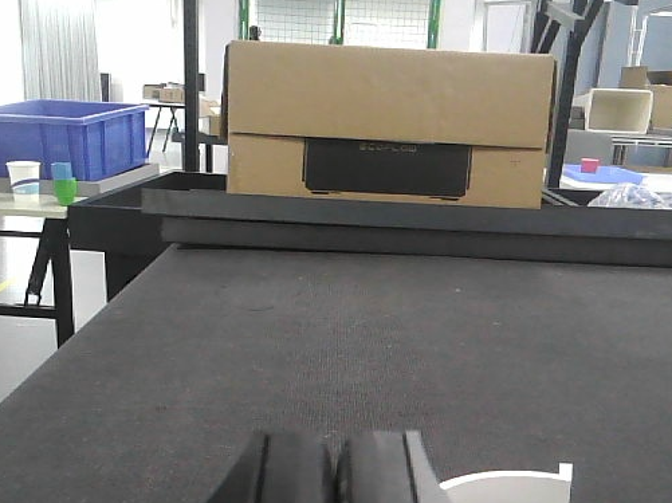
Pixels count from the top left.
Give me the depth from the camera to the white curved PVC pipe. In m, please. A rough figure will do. 0.38
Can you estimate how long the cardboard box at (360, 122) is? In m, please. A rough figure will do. 0.46
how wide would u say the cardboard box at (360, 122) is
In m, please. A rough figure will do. 0.21
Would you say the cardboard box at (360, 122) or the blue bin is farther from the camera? blue bin
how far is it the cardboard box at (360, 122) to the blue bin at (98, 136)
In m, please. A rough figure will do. 0.83
